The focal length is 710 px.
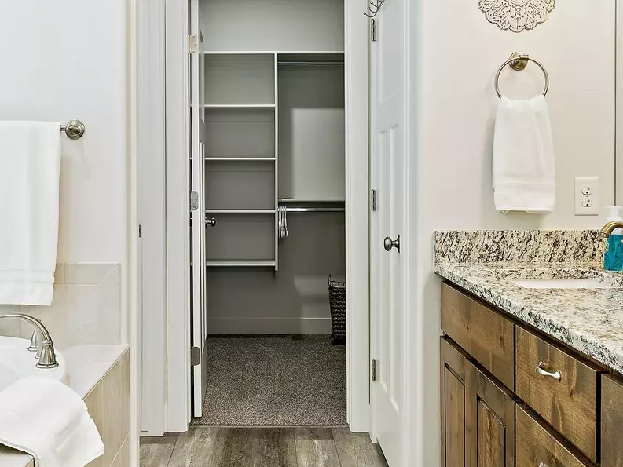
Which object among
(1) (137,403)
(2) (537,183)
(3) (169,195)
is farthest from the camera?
(3) (169,195)

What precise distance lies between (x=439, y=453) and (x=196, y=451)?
1188mm

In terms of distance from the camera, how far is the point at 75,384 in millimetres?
2005

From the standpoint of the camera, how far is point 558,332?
1.40 metres

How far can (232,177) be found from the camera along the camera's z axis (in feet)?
17.0

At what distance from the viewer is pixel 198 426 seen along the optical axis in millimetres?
3395

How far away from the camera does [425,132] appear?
2.28m

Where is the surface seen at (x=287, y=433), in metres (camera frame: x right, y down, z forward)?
(-0.12, 0.91, 3.35)

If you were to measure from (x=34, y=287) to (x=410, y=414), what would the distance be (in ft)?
4.32

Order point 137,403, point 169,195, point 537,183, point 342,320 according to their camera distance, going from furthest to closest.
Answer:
point 342,320
point 169,195
point 137,403
point 537,183

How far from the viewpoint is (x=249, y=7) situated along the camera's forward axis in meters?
4.85

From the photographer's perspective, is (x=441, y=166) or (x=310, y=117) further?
(x=310, y=117)

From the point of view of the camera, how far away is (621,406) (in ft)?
3.89

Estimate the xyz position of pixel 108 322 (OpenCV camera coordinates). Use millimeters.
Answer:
(-702, 307, 2428)

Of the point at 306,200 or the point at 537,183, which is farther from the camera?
the point at 306,200

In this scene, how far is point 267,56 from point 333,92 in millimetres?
561

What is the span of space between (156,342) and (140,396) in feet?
0.95

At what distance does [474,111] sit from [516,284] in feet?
2.05

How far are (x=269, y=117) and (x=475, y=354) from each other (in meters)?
3.48

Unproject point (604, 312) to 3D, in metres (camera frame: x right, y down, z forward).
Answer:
(0.59, 0.16, 1.52)

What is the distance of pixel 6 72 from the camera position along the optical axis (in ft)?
7.83

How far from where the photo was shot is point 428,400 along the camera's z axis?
235cm

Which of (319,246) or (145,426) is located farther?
(319,246)
